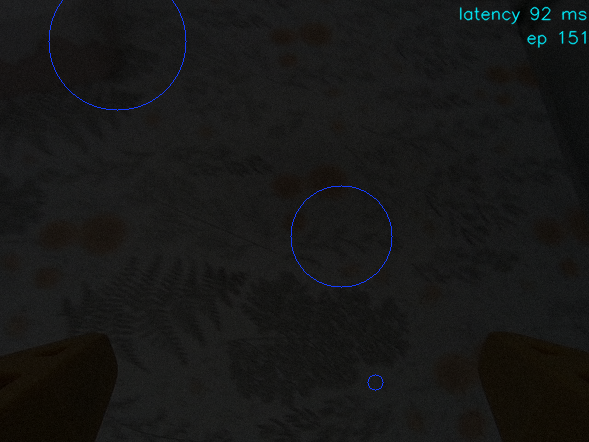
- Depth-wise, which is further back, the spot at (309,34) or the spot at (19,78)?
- The spot at (309,34).
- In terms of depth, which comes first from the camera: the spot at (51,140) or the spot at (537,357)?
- The spot at (537,357).
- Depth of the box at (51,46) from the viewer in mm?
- 338 mm.
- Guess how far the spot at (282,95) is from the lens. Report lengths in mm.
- 400 mm.
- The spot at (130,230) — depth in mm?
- 331 mm.
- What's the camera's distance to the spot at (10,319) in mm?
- 297 mm.
